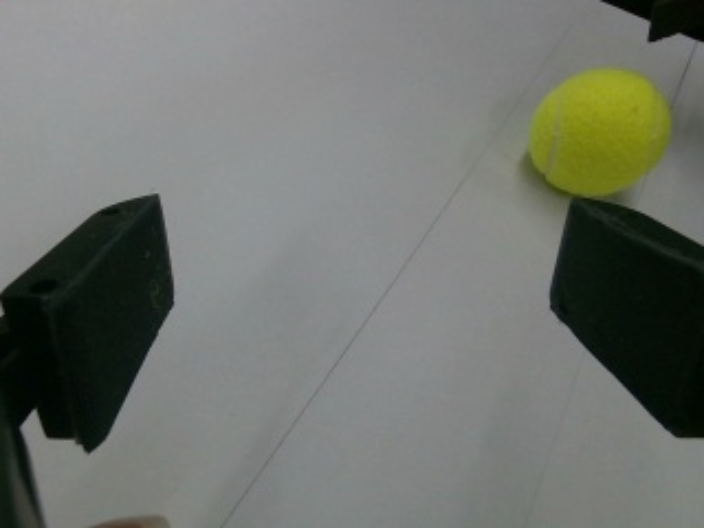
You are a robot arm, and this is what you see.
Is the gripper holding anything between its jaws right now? No, the jaws are empty.
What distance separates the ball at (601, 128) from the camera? 23.6cm.
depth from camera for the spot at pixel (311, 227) 23.2cm.
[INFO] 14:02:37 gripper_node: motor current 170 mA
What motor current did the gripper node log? 170 mA
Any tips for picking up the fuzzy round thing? Center the open jaws over it and close gently around its middle so it doesn't roll away.
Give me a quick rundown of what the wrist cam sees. Two dark gripper jaws are open on the left and right over a pale surface with thin dark lines across it. A bright yellow tennis ball sits near the upper right, with part of another dark object in the top right corner. Something skin-toned just peeks in at the bottom left edge.
